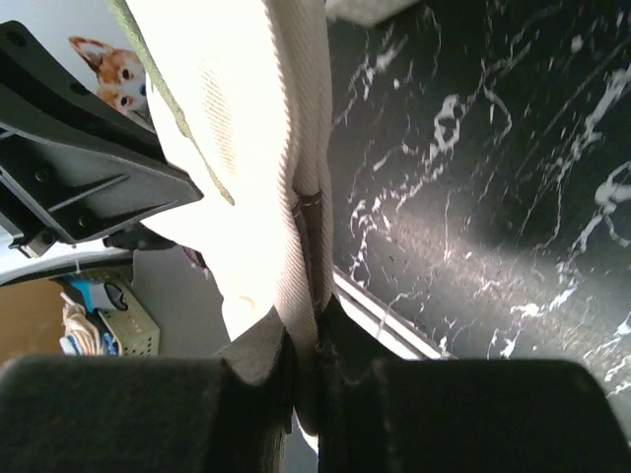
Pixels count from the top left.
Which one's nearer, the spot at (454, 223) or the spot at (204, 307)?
The spot at (454, 223) is the nearer one.
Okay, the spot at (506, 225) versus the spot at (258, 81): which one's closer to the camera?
It looks like the spot at (258, 81) is nearer.
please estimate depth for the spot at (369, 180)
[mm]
Depth: 381 millimeters.
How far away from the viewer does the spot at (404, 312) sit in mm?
Close to 377 millimeters.
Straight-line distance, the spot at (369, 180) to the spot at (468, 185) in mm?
They're about 99 millimeters apart.
